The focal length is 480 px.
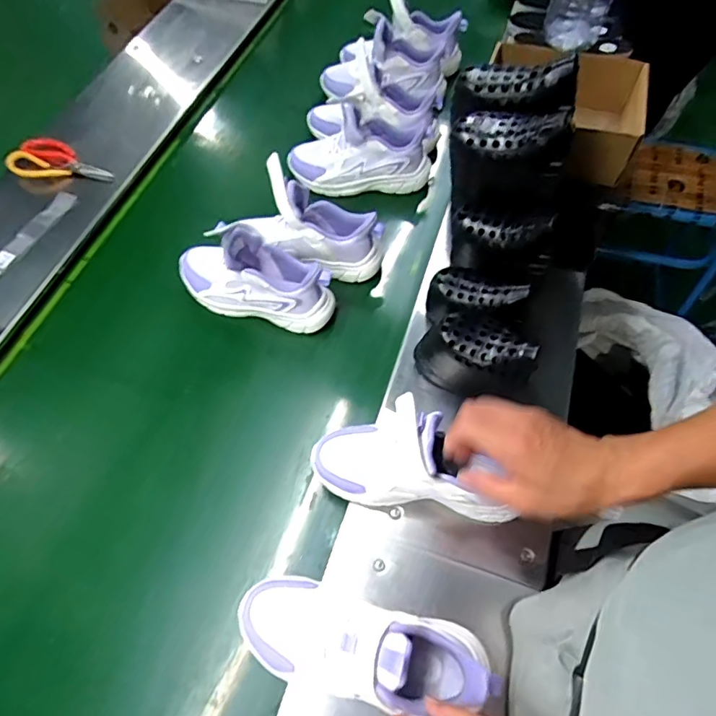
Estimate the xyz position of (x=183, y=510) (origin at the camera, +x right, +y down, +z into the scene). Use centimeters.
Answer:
(-22.5, 19.7, 62.3)

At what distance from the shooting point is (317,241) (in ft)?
2.366

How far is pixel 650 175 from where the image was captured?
40.68 inches

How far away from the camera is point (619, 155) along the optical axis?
2.553 ft

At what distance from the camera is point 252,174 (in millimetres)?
1006

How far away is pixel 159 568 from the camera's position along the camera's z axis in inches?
23.20

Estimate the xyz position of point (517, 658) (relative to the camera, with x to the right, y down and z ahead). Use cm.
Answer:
(15.6, 29.3, 47.1)

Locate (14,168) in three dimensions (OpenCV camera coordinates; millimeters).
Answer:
(-601, -332, 847)

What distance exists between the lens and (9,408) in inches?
25.41

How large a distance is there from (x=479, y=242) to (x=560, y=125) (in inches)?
6.29

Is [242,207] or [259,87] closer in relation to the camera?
[242,207]

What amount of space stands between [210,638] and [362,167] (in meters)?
0.730

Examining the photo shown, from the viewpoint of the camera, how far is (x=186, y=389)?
2.249 feet

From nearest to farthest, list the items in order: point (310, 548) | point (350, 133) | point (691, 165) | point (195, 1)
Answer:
1. point (310, 548)
2. point (350, 133)
3. point (691, 165)
4. point (195, 1)

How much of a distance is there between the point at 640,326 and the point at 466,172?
0.673 metres

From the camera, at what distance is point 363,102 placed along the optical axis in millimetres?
852

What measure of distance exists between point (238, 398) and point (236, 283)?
16.8 cm

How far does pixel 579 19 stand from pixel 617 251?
459 mm

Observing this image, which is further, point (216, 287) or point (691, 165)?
point (691, 165)

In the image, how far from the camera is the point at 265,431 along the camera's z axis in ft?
2.243

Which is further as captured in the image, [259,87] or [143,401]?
[259,87]

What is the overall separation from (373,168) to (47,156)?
1.927ft

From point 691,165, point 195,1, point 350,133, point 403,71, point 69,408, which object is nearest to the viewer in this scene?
point 69,408
